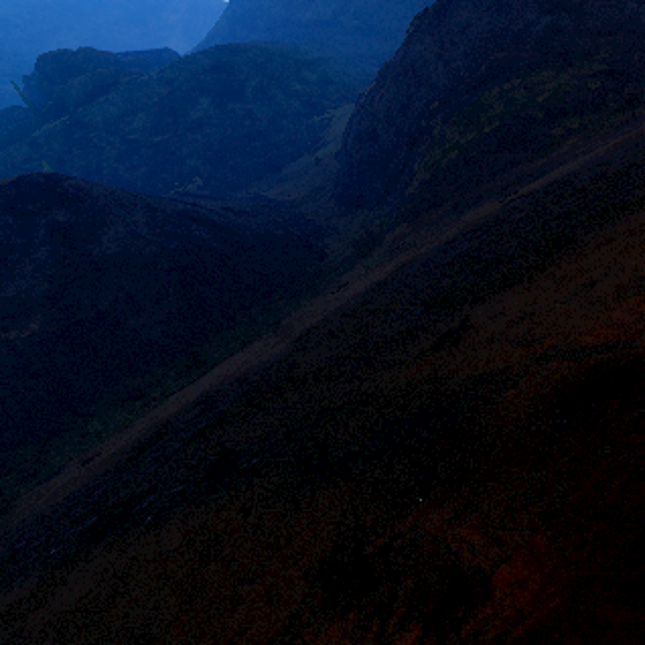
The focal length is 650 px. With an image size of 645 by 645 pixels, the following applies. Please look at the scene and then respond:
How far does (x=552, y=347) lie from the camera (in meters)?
5.67

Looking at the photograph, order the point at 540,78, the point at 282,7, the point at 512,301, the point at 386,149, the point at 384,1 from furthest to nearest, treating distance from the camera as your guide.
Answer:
the point at 282,7
the point at 384,1
the point at 386,149
the point at 540,78
the point at 512,301

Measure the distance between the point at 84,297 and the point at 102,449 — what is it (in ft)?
36.9

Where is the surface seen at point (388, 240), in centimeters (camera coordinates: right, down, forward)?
(262, -289, 2518)

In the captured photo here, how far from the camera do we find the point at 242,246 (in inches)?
1198

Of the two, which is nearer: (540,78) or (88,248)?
(540,78)

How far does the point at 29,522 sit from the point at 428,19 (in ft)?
99.4

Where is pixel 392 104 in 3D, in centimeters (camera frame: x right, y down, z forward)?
(373, -1029, 3423)

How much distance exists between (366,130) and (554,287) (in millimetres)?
30992

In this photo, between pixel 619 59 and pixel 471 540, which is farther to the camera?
pixel 619 59

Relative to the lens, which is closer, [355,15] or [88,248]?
[88,248]

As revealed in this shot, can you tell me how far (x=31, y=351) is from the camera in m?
24.8

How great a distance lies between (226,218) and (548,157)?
17.0m

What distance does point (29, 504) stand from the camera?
48.8 ft

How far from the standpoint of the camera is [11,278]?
2684cm

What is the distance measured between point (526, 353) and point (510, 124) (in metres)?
19.1

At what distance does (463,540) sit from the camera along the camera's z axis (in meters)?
3.54

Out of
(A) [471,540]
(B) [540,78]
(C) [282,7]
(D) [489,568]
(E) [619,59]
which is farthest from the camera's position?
(C) [282,7]

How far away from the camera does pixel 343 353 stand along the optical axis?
35.8 ft

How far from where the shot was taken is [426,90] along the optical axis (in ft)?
104

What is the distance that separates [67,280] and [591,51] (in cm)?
2118

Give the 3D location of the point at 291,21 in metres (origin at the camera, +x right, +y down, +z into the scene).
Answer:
(-2.56, -32.95, 83.08)

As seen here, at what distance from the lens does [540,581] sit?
2.83 m
